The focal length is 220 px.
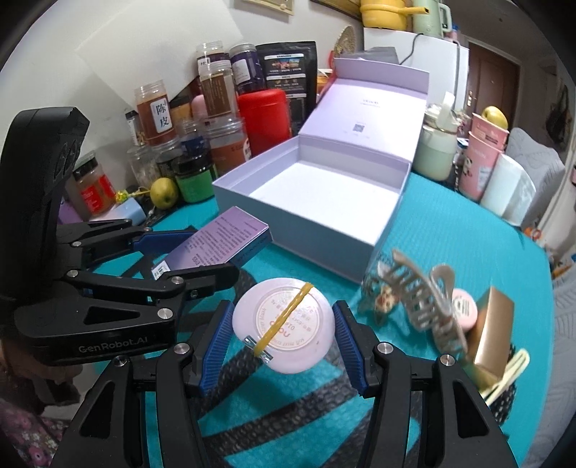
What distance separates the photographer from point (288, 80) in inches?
15.31

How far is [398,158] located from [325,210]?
6.22 inches

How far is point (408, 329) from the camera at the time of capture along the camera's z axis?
0.180 meters

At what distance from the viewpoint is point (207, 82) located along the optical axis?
282 mm

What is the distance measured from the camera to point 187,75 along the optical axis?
1.039ft

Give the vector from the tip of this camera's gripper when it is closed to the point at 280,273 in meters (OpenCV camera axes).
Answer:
(-0.004, -0.006, 0.112)

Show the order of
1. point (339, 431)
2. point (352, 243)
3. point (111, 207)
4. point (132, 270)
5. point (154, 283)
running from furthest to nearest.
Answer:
point (111, 207) > point (132, 270) > point (352, 243) > point (339, 431) > point (154, 283)

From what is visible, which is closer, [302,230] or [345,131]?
[302,230]

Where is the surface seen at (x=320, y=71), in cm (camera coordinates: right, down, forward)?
(12.8, -59.7, 57.7)

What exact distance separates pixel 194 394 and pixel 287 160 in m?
0.401

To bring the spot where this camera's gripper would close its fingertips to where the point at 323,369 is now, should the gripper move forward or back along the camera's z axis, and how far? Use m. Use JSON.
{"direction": "forward", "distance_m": 0.036}

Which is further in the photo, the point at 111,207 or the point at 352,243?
the point at 111,207

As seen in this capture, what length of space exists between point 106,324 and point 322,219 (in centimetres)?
27.4

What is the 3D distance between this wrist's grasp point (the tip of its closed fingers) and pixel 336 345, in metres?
0.086

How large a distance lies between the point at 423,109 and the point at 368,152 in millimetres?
172

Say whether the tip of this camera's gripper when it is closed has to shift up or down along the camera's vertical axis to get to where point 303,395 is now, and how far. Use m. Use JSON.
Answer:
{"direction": "down", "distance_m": 0.086}

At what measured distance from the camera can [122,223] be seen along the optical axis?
0.487 feet

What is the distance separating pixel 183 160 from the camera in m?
0.315

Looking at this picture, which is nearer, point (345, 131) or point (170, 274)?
point (170, 274)

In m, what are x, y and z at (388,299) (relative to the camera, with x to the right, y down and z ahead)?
(0.091, 0.046, 0.172)

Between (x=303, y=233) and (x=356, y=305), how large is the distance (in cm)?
9.2

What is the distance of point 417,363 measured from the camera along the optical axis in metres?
0.067

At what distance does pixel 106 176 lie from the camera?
1.045ft

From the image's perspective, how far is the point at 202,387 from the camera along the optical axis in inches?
2.48

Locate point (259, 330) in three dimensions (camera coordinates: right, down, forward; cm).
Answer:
(-1.3, 4.4, 10.8)

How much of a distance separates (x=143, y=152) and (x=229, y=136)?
7.08 inches

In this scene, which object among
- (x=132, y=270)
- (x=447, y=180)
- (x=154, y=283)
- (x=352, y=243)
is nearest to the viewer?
(x=154, y=283)
